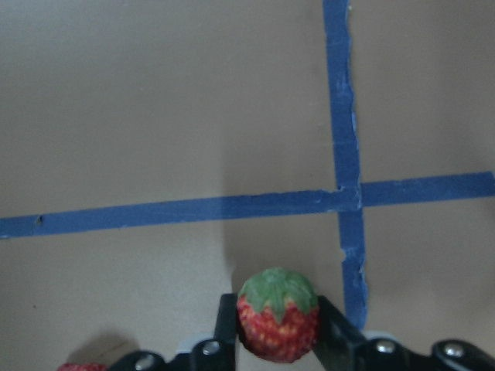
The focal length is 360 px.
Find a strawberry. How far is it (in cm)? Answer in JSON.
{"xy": [277, 301], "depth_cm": 13.0}
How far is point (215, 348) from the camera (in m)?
0.112
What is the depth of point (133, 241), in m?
0.159
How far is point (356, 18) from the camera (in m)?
0.134
